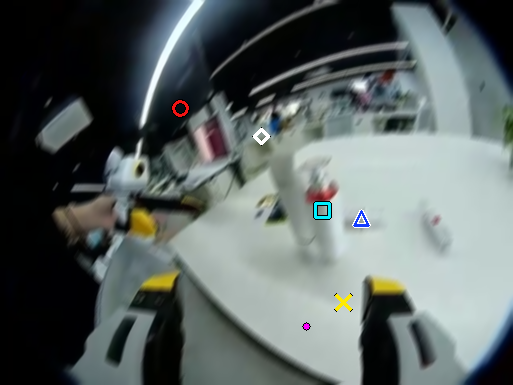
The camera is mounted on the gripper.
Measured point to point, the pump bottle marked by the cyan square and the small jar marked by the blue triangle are 131 millimeters apart.
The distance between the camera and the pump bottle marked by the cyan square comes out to 213 millimeters.
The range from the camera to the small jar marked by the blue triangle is 286 millimeters.
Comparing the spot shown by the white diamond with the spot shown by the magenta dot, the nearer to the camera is the spot shown by the magenta dot.
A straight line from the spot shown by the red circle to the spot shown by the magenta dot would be 1016 millimeters long.
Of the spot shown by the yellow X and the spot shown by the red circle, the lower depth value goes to the spot shown by the yellow X.
